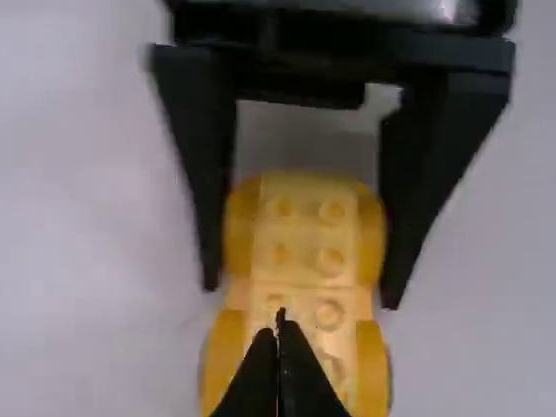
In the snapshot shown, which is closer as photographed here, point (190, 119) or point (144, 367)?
point (190, 119)

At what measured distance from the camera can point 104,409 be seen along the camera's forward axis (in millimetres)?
147

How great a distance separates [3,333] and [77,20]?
6.94 inches

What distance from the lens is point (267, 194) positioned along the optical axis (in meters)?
0.142

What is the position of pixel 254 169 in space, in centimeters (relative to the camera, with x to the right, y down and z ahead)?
(-1.1, -1.9, 18.7)

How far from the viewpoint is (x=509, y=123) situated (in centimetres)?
19.6

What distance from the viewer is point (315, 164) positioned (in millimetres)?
188

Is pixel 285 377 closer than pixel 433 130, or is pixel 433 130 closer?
pixel 285 377

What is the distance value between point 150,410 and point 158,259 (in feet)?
0.193

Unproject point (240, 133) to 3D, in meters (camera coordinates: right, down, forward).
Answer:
(-0.019, -0.037, 0.195)

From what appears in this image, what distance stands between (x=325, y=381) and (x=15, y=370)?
0.145 metres

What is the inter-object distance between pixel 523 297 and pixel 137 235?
167 mm

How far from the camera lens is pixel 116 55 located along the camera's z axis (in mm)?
216

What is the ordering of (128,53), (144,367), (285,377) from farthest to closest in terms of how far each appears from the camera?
1. (128,53)
2. (144,367)
3. (285,377)

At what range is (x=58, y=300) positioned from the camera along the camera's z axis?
16.3cm

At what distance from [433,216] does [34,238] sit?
16.7cm

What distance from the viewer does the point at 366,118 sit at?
0.649 feet

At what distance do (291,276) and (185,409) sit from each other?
0.220 feet

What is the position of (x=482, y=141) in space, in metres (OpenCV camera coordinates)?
(0.061, -0.020, 0.116)

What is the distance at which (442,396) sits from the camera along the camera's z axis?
148 mm

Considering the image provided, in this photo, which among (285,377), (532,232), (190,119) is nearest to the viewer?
(285,377)

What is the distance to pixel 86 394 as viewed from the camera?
0.490 ft
